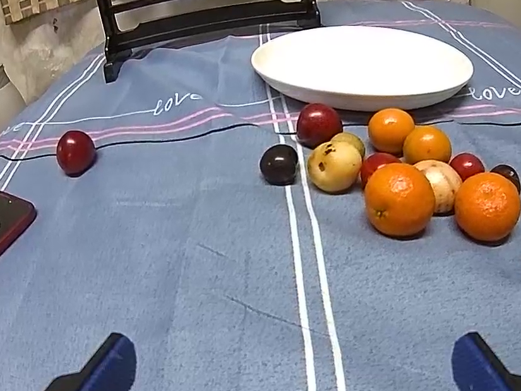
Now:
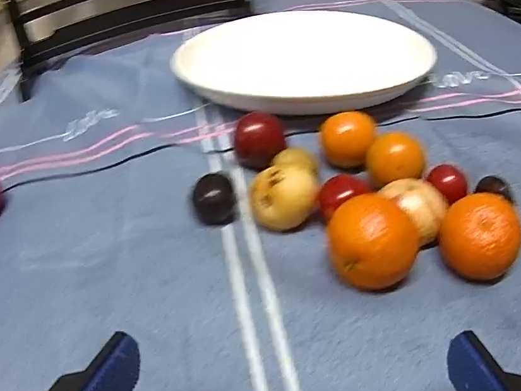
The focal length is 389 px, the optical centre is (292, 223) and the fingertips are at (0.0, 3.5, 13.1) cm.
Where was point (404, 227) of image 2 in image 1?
[422, 187]
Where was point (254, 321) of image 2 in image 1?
[301, 250]
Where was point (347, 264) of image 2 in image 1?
[377, 212]
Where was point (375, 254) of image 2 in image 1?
[398, 204]
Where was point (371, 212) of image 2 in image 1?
[398, 174]
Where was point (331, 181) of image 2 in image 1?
[373, 156]
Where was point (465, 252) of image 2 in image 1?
[471, 214]
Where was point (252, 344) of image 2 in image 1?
[298, 265]
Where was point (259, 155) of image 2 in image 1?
[318, 136]
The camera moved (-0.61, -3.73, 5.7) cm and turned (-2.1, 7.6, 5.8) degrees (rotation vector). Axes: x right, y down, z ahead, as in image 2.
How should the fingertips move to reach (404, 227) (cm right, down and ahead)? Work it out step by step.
Same point in image 1: (422, 187)
Lens distortion: small
Without the rotation = (422, 187) rotated by (2.1, -7.6, -5.8) degrees = (362, 164)
Disparity in y = 164 - 227 = -63 px
Pixels from centre = 164 - 223 = -59 px
Depth = (focal length · move down - pixels from centre · move ahead) / disparity = (389 · (-3.73) - (-59) · 5.7) / (-63) = (-1450.97 - (-336.3)) / (-63) = -1114.67 / (-63) = 17.7 cm
Right of the camera = (x - centre x) · depth / focal length = (404 - 292) · 17.7 / 389 = 5.1 cm
Down from the camera = (y - centre y) · depth / focal length = (227 - 223) · 17.7 / 389 = 0.2 cm
Offset = (right, down, depth) - fingertips = (5.1, 0.2, 17.7) - (0.0, 3.5, 13.1) = (5.1, -3.3, 4.6) cm
If I closed now, would that point be between the fingertips? no
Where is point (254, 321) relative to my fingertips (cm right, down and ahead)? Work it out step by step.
Same point in image 1: (301, 250)
Lens distortion: small
Without the rotation = (301, 250) rotated by (2.1, -7.6, -5.8) degrees = (251, 237)
Disparity in y = 237 - 321 = -84 px
Pixels from centre = 237 - 223 = 14 px
Depth = (focal length · move down - pixels from centre · move ahead) / disparity = (389 · (-3.73) - 14 · 5.7) / (-84) = (-1450.97 - 79.8) / (-84) = -1530.77 / (-84) = 18.2 cm
Right of the camera = (x - centre x) · depth / focal length = (254 - 292) · 18.2 / 389 = -1.8 cm
Down from the camera = (y - centre y) · depth / focal length = (321 - 223) · 18.2 / 389 = 4.6 cm
Offset = (right, down, depth) - fingertips = (-1.8, 4.6, 18.2) - (0.0, 3.5, 13.1) = (-1.8, 1.1, 5.1) cm
If I closed now, would that point be between the fingertips? no
